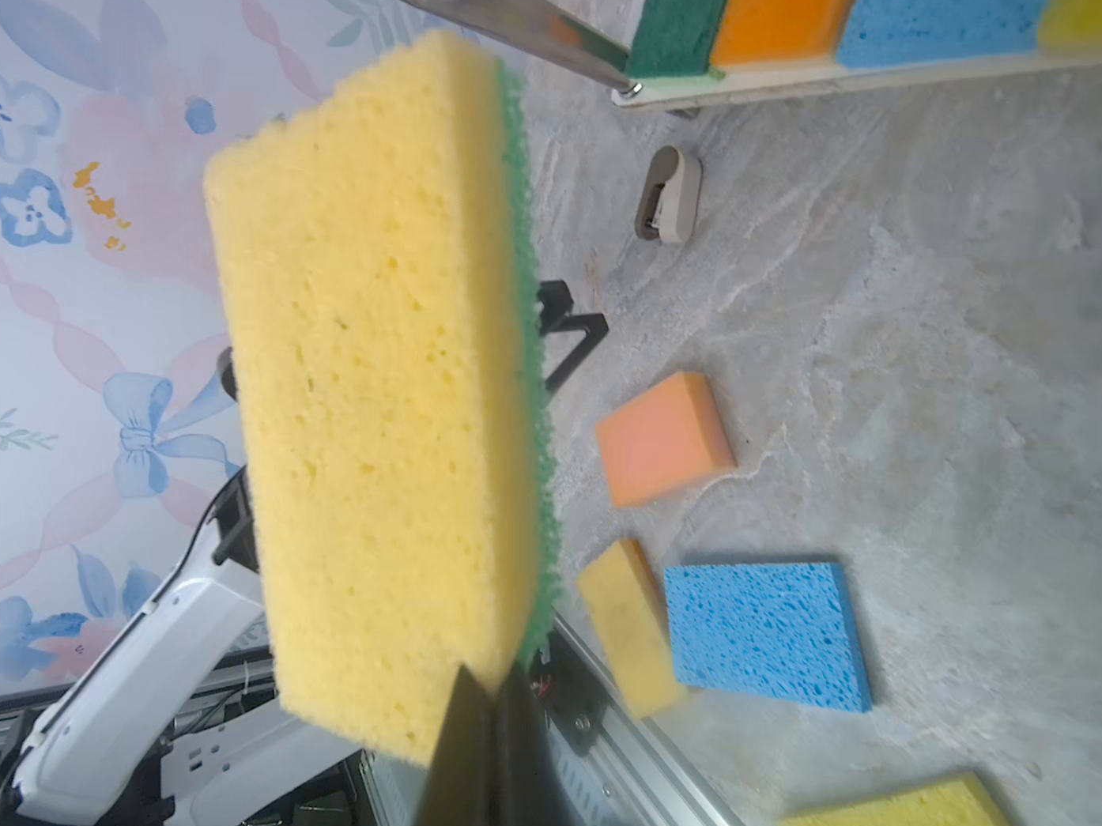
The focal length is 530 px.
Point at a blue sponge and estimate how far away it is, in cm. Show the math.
Position in the image: (761, 620)
Endpoints: (671, 642), (857, 636)
Apparent span = √((857 − 671)² + (642 − 636)²) = 186 px
True span ≈ 11.9 cm
Depth = focal length × true span / apparent span = 530 × 11.9 / 186 = 33.9 cm
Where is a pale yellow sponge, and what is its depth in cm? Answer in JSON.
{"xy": [940, 821], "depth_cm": 26.4}
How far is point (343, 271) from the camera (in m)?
0.091
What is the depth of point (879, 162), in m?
0.312
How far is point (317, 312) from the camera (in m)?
0.095
